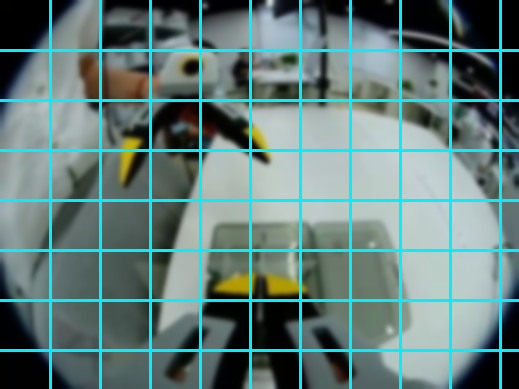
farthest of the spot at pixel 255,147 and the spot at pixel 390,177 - The spot at pixel 390,177
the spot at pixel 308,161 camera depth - 0.359 metres
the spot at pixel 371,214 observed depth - 0.250 metres
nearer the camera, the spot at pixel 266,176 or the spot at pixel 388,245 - The spot at pixel 388,245
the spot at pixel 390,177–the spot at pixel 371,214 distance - 0.150 metres
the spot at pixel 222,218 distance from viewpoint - 0.268 metres
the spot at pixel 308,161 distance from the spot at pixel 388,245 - 0.241 metres
